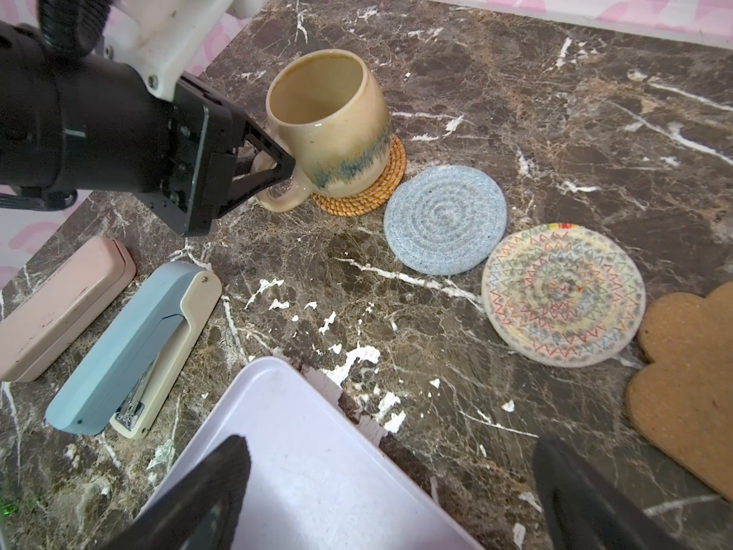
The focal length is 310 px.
1. The pink case at column 41, row 327 — how far ahead of the fingertips along the approach axis?
around 21.2 centimetres
2. The beige-yellow mug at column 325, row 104 — how far ahead of the fingertips along the approach axis?
around 25.9 centimetres
3. The orange-tan coaster at column 729, row 402 — how far ahead of the fingertips along the approach axis?
around 6.6 centimetres
4. The blue stapler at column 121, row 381 — how far ahead of the fingertips along the approach axis?
around 12.9 centimetres
5. Tell me whether the blue stapler sits left of the fingers.
yes
6. Tell me the sideways distance I'd have to cover to line up with the orange-tan coaster at column 729, row 402.
right 20.1 centimetres
